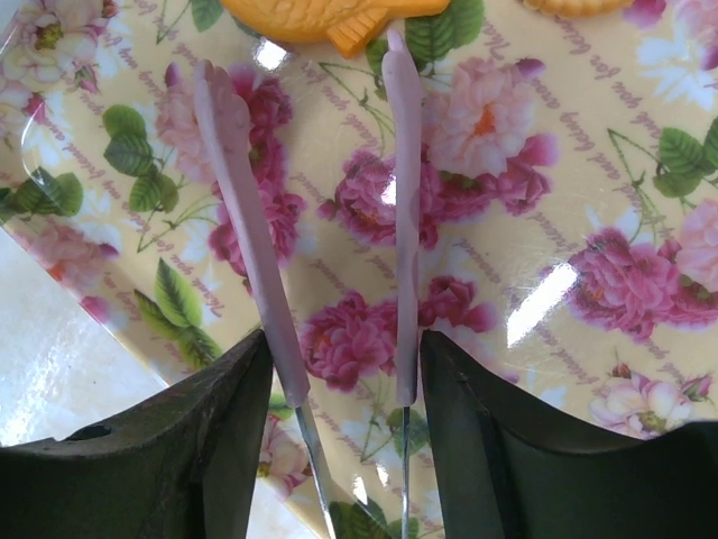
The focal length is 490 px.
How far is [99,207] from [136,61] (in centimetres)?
5.0

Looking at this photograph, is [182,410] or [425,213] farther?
[425,213]

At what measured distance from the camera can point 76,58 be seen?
15.5 centimetres

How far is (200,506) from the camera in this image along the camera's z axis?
0.079 m

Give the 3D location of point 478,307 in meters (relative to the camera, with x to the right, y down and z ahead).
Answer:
(0.037, 0.012, 0.150)

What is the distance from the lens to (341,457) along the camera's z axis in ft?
0.563

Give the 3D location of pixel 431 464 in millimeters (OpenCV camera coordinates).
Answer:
(25, 67, 166)

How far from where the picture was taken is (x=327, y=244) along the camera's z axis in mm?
154

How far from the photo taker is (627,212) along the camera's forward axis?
0.450 ft

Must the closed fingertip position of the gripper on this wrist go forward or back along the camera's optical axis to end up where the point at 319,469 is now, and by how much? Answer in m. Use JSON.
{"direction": "forward", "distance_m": 0.023}

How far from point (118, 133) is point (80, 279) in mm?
50

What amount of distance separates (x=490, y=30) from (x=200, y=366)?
0.140 m

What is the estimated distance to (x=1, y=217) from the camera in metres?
0.156

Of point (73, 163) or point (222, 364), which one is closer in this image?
point (222, 364)

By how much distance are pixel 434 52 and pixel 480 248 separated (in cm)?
5.8

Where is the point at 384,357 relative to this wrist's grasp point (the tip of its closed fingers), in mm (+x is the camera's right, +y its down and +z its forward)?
(12, 7, 10)

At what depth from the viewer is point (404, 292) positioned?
14.9 centimetres

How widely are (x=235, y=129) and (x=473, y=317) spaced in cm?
9.0

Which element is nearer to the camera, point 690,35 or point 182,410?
point 182,410

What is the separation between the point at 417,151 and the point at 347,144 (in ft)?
0.071

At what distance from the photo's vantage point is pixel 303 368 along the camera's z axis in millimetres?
149

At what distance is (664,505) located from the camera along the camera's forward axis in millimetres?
40

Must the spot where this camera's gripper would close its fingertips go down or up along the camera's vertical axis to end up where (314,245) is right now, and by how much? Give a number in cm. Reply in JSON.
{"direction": "up", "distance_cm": 2.9}

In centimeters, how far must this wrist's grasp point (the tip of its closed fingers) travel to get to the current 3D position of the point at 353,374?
1.9

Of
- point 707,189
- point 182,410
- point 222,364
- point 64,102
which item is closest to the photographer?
point 182,410

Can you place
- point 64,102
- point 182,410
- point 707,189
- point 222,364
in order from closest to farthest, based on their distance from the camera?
point 182,410 → point 222,364 → point 707,189 → point 64,102

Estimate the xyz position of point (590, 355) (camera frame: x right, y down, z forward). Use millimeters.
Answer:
(71, 26, 148)
